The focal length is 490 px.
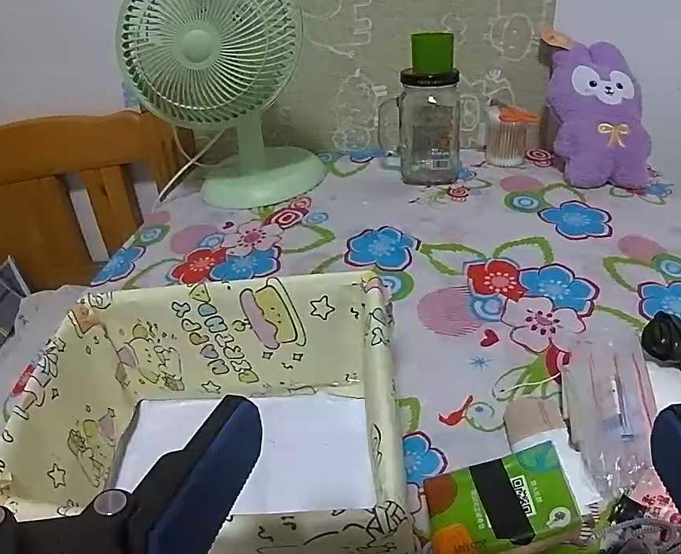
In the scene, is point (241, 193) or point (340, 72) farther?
point (340, 72)

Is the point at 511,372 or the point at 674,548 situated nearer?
the point at 674,548

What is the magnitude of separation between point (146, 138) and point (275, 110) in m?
0.217

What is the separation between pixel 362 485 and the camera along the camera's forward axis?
0.850ft

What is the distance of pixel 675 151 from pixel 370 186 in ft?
1.681

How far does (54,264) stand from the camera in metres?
0.905

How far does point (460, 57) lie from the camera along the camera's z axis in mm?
634

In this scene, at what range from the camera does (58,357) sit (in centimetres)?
25.0

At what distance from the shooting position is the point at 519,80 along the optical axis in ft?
2.087

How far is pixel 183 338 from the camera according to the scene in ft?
0.962

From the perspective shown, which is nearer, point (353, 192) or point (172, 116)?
point (172, 116)

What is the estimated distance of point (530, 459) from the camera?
223 millimetres

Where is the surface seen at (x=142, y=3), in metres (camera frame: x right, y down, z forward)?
(-0.231, -0.285, 0.439)

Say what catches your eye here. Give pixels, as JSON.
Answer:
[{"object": "wooden headboard", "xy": [28, 177]}]

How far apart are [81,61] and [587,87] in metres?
0.800

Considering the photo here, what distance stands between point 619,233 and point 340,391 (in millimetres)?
353

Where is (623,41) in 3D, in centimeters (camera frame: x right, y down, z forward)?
(40.0, -35.3, 56.9)

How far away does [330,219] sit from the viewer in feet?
1.797
